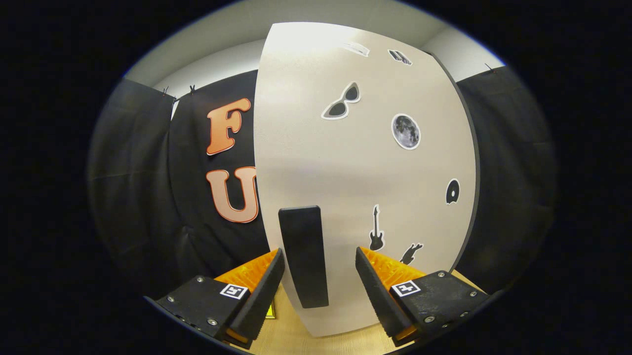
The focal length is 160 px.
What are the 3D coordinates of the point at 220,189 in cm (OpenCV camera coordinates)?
(-43.6, 2.6, 61.1)

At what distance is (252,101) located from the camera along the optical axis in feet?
1.953

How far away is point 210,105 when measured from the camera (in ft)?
1.985

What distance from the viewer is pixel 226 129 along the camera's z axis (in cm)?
60.0

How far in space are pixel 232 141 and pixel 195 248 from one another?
0.646 metres

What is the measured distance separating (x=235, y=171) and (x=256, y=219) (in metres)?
0.242

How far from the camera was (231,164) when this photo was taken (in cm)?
60.2

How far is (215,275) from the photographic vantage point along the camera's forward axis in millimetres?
594

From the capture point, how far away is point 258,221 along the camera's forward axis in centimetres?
61.1

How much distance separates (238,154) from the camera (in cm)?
59.9

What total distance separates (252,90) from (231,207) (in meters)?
0.628

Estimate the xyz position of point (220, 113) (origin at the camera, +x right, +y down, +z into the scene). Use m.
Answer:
(-0.484, -0.393, 0.601)

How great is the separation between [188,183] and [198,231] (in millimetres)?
285

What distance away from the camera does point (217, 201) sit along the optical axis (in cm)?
61.6

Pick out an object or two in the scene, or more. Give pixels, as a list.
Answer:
- guitar (375, 233)
- small disc (452, 191)
- dark upright handle (303, 256)
- shoe cabinet door (365, 162)
- moon (406, 131)
